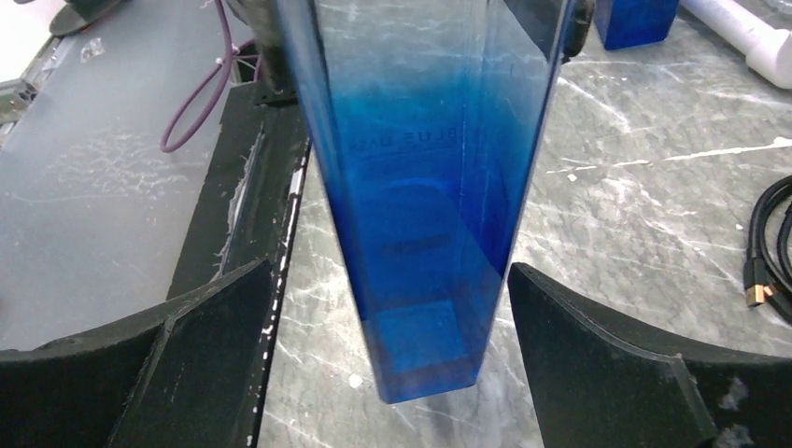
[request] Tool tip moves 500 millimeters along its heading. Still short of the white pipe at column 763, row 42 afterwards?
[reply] no
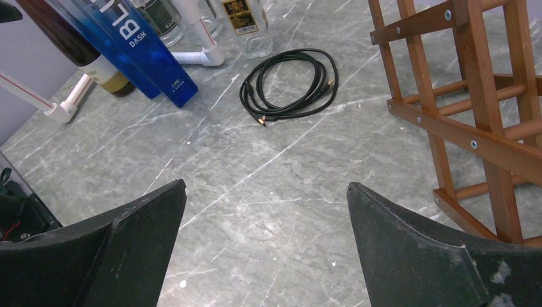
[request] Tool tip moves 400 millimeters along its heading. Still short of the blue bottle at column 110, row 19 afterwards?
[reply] no
